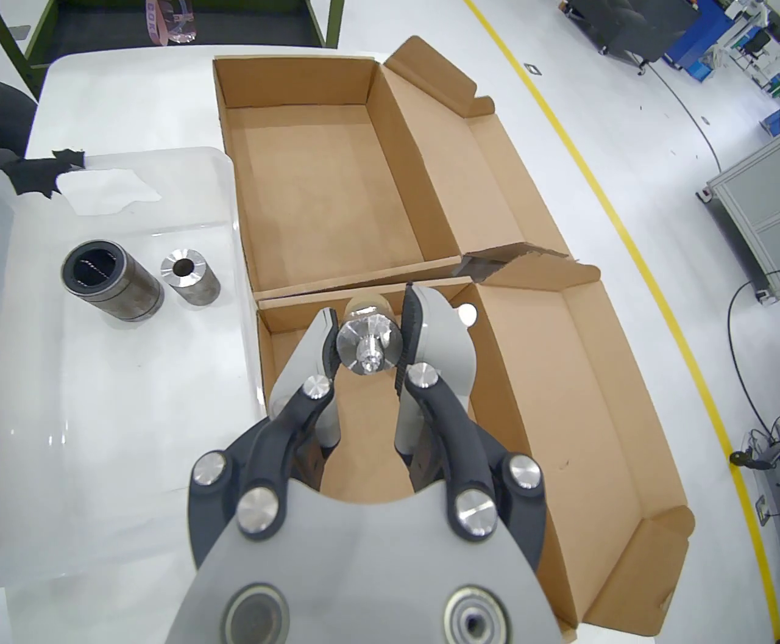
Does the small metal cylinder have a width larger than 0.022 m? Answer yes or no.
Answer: yes
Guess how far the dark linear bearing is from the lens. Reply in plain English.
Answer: I'd estimate 0.223 m.
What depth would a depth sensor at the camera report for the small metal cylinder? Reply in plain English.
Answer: Depth: 0.257 m.
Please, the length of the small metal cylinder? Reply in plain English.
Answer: It comes to about 0.058 m.
